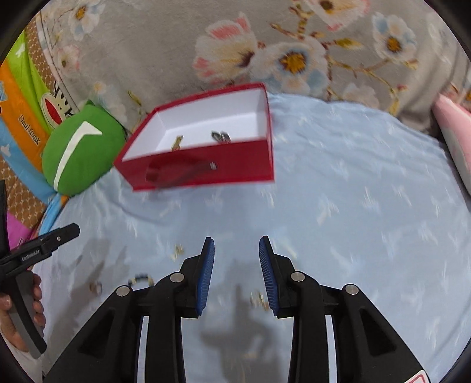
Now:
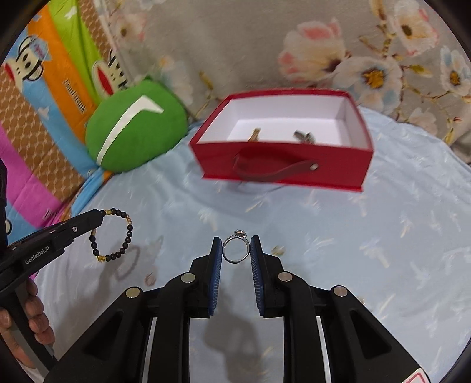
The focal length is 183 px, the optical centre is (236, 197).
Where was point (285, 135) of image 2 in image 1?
[204, 138]
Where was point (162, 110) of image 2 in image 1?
[101, 133]
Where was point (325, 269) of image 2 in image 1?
[221, 263]
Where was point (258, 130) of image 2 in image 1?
[180, 137]
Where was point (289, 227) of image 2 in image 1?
[192, 226]
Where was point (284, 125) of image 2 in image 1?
[205, 128]
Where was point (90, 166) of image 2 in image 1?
[49, 192]
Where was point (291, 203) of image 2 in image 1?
[198, 203]
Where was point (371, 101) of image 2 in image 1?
[295, 86]
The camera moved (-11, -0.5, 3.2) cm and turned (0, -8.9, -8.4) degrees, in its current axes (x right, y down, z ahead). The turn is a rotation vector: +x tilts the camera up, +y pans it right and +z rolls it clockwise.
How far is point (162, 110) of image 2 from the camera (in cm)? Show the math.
In image 1: (101, 133)
Lens distortion: too large to triangulate
Depth ≈ 49.4 cm
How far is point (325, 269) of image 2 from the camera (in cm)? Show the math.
In image 1: (221, 263)
Lens distortion: too large to triangulate
Depth ≈ 20.0 cm
